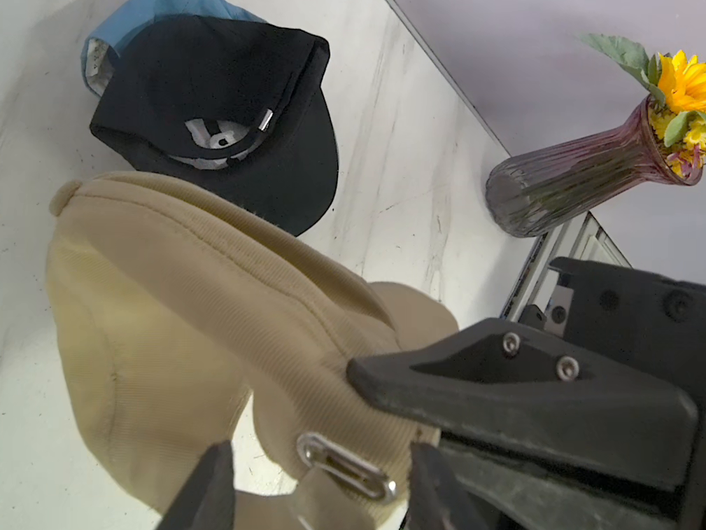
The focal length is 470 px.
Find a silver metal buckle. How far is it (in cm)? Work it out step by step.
Location: (322, 453)
Opposite edges: (297, 440), (395, 496)
Apparent span = √((395 - 297)² + (496 - 440)²) = 113 px
Actual span ≈ 2.5 cm
Depth = focal length · actual span / apparent span = 470 · 2.5 / 113 = 10.4 cm
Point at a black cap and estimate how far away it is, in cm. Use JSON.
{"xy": [210, 112], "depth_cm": 46.4}
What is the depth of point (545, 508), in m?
0.110
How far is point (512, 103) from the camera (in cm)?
71.1
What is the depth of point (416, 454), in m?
0.092
